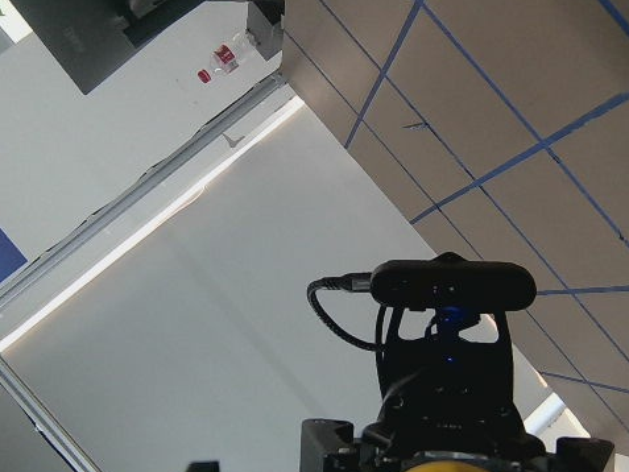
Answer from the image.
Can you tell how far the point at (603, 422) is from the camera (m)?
About 1.315m
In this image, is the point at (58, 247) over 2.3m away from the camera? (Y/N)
N
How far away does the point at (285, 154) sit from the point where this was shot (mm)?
About 2554mm
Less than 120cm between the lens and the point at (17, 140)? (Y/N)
N
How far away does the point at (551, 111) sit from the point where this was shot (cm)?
About 71.3cm
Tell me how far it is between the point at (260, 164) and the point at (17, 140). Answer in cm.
About 99.0cm
